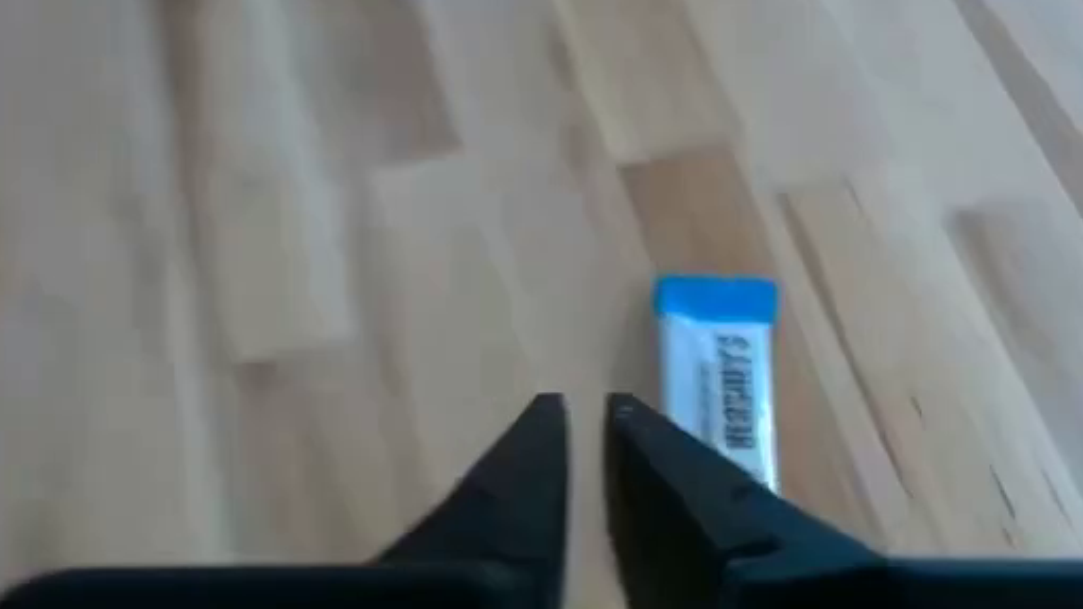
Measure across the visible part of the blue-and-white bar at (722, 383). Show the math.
Physical span ≈ 3.0 cm
Endpoints: (661, 383), (774, 383)
Span in the image = 774 - 661 = 113 px
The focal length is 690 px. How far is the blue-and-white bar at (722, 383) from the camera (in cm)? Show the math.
Distance = focal length * physical span / span in the image = 690 * 3.0 / 113 = 18.3 cm
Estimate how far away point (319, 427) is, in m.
0.19
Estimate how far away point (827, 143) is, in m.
0.22
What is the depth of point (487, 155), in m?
0.22
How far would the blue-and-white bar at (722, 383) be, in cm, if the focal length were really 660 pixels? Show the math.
Distance = focal length * physical span / span in the image = 660 * 3.0 / 113 = 17.5 cm
